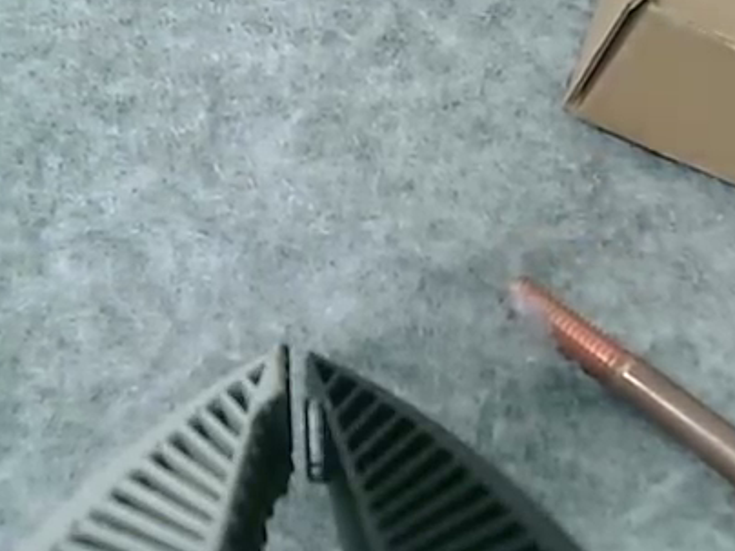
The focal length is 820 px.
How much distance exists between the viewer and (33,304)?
0.571 ft

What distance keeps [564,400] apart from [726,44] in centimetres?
8.5

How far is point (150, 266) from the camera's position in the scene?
0.180 metres

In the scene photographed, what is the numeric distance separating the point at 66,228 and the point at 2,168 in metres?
0.021

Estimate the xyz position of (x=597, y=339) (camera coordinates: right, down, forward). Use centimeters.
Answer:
(4.9, 1.4, 17.4)

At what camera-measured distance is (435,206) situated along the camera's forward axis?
0.638 ft

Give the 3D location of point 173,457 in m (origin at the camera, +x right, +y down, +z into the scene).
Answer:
(-0.024, 0.022, 0.102)

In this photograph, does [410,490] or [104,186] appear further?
[104,186]

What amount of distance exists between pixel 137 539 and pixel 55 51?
0.147 m

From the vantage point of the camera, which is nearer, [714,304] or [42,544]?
[42,544]

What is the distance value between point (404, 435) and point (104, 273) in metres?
0.094

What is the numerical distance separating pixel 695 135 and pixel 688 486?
0.085 metres

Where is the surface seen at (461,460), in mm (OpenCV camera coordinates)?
(12, 23, 103)

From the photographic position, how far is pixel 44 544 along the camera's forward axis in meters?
0.088

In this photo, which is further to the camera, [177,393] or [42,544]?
[177,393]

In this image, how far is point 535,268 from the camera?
0.625 feet

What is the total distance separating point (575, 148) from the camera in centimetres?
20.7

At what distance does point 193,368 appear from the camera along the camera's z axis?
0.560 feet

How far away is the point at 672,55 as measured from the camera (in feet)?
0.603

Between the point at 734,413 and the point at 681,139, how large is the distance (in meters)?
0.069

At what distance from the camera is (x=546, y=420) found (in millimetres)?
174
